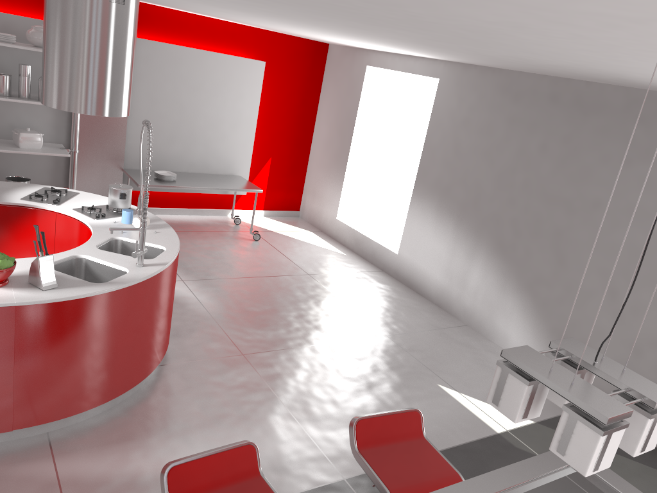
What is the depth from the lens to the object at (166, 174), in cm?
677.6
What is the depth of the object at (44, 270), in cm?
314.4
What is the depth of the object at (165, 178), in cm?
679.1
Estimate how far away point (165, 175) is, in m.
6.772
